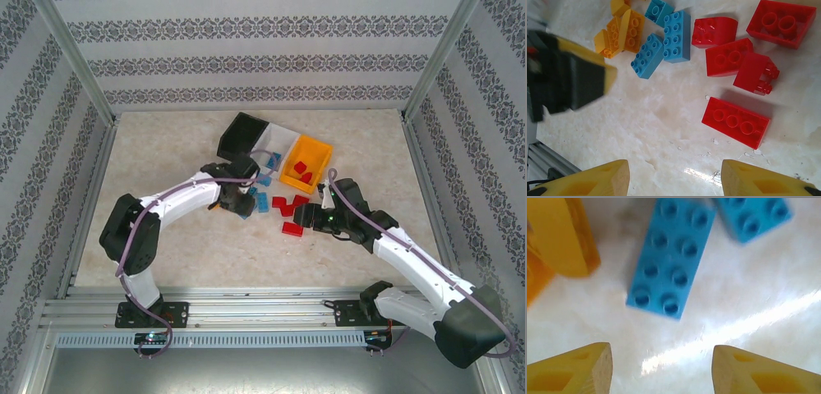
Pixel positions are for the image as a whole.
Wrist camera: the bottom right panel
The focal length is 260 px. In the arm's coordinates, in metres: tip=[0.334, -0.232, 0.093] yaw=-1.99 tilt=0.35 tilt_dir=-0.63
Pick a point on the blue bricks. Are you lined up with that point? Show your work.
Blue bricks: pixel (671, 256)
Going straight down, the gripper lands at: (655, 314)
Gap right in the picture ≈ 0.008 m
Gap up in the picture ≈ 0.032 m
Picture right, in the arm's axes = (cos(yaw), sin(yaw)) = (cos(-1.99), sin(-1.99)) = (-0.407, -0.913)
Picture up, in the arm's axes = (-sin(yaw), cos(yaw)) = (0.913, -0.407)
Move = gap right * picture right + gap up * picture up = 0.008 * (-0.407, -0.913) + 0.032 * (0.913, -0.407) = (0.026, -0.020) m
Goal = tip + move = (0.334, -0.232) + (0.026, -0.020) = (0.360, -0.252) m
Length of the move = sqrt(0.026^2 + (-0.020)^2) = 0.033 m
Lined up (within 0.02 m)? 0.033 >= 0.02, so no
